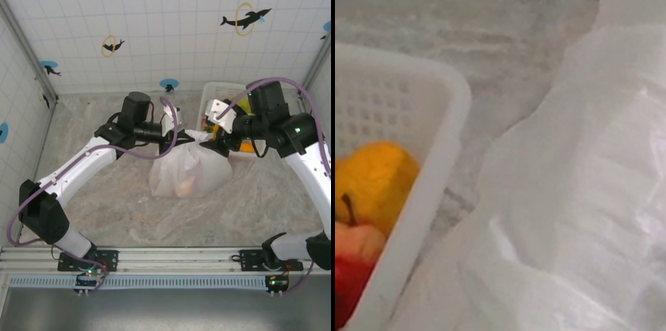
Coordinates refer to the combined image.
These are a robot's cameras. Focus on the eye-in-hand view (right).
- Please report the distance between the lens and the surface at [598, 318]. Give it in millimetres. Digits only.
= 74
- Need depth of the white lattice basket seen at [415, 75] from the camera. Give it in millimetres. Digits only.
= 415
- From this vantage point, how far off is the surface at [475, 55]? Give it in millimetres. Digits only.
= 582
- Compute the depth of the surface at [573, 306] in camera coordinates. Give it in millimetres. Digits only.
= 73
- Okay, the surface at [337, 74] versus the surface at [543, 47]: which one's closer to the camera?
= surface at [337, 74]
